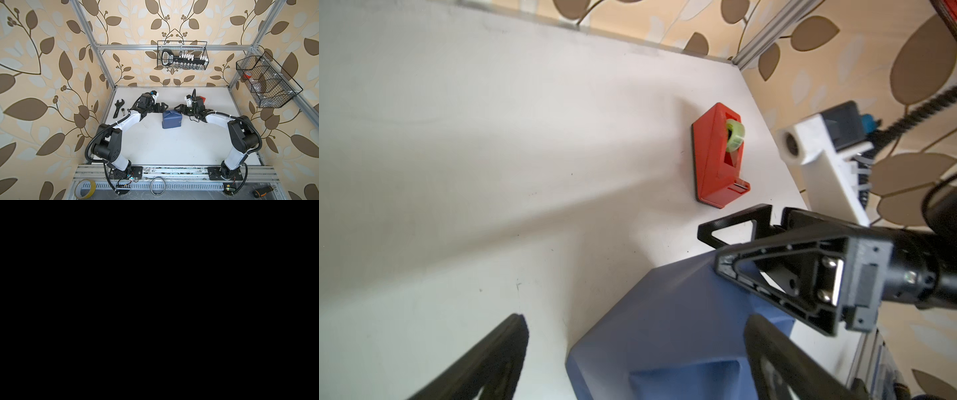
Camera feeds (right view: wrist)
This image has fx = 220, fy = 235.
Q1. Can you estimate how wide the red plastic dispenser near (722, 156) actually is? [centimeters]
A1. roughly 8.0 centimeters

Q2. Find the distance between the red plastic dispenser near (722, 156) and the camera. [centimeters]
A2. About 35.0 centimeters from the camera.

